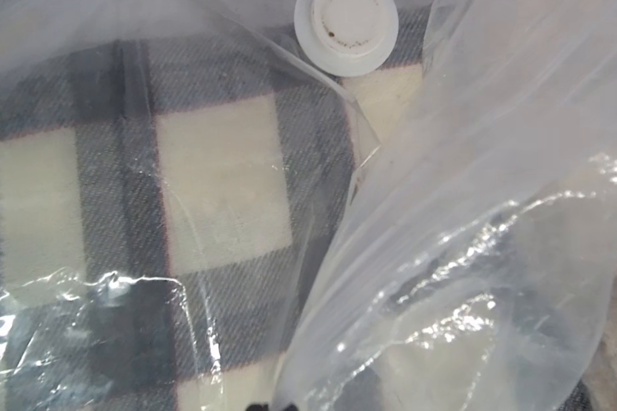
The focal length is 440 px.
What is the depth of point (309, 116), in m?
0.259
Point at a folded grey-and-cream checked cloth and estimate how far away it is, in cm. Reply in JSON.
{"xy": [174, 173], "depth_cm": 25.2}
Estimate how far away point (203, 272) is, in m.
0.248
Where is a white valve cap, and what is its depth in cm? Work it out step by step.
Pixel: (345, 26)
Opposite edges: (294, 22), (399, 22)
Apparent size = 399 - 294 = 105 px
Actual size: about 6.0 cm
Distance from the camera = focal length * actual size / apparent size = 440 * 6.0 / 105 = 25.1 cm
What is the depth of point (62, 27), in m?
0.274
